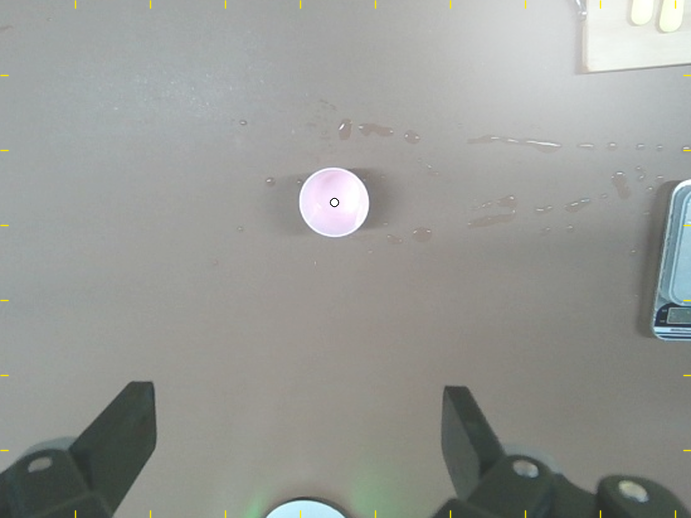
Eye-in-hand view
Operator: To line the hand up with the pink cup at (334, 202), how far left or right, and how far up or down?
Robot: right 0.013 m / up 0.057 m
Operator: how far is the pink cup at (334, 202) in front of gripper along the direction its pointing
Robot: 0.403 m
